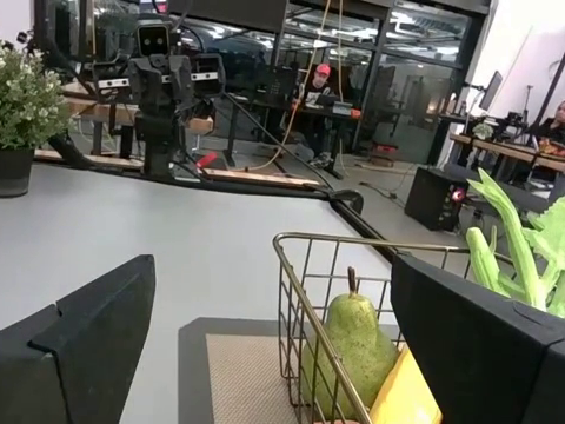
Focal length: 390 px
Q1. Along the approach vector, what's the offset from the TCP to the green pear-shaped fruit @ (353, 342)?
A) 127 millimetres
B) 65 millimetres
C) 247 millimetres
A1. A

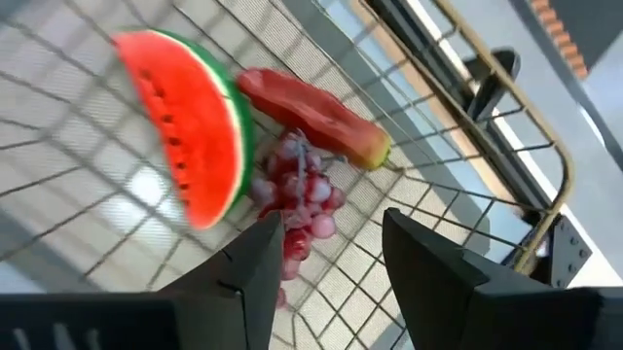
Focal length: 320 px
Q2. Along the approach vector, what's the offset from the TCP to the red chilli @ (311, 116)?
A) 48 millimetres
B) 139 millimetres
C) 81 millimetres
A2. B

